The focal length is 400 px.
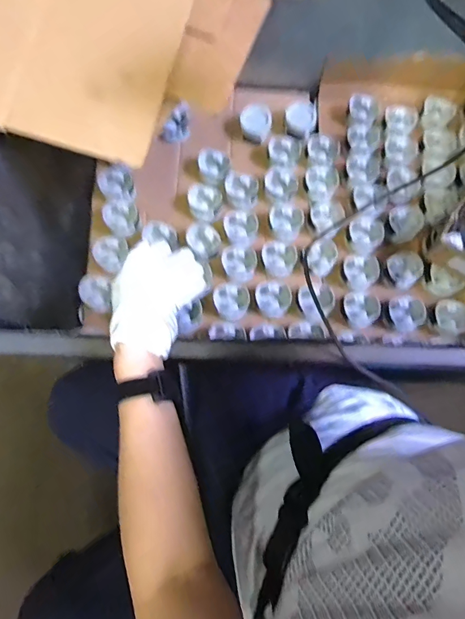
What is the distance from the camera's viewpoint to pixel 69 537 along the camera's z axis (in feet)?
3.77

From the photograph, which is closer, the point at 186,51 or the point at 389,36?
the point at 186,51

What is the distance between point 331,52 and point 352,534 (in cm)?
97.0

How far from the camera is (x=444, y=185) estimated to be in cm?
92.2

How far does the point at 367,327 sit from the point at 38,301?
873mm

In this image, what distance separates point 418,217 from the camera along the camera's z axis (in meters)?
0.91

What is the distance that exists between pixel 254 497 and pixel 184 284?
0.831ft

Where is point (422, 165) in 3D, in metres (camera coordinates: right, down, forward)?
(0.440, -0.333, 0.931)

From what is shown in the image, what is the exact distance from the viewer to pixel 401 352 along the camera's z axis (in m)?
0.47

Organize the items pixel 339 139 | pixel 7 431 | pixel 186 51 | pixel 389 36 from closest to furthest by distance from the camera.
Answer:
pixel 186 51 → pixel 389 36 → pixel 339 139 → pixel 7 431

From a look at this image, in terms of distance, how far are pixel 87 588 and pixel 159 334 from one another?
2.011ft

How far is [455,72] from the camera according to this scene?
0.96m

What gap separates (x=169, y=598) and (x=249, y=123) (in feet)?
3.03

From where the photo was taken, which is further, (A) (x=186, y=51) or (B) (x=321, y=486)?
(A) (x=186, y=51)

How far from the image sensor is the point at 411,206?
0.92 metres

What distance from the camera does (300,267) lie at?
2.929 ft

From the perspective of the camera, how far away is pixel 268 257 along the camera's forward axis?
891 mm

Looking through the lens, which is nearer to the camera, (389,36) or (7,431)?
(389,36)

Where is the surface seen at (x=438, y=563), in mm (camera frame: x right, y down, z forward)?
(111, 138, 218)

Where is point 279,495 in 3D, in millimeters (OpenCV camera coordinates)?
(47, 188, 407)

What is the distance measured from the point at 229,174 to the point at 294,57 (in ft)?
1.02

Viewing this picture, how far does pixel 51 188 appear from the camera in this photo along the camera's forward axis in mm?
812

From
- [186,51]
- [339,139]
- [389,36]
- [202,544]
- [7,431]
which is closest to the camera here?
[202,544]
